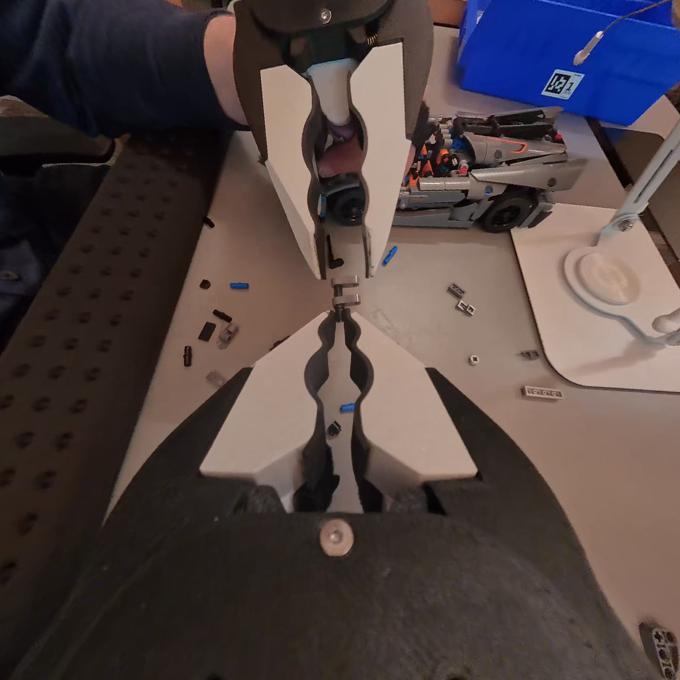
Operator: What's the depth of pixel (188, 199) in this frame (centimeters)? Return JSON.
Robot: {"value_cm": 28}
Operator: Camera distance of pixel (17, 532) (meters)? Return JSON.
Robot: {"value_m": 0.16}
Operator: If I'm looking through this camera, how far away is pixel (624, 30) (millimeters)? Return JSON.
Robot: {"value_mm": 348}
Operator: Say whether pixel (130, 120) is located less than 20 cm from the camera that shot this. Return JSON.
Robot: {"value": false}
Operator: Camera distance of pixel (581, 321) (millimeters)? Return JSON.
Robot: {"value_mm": 271}
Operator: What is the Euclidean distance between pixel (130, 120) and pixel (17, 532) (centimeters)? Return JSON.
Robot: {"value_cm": 36}
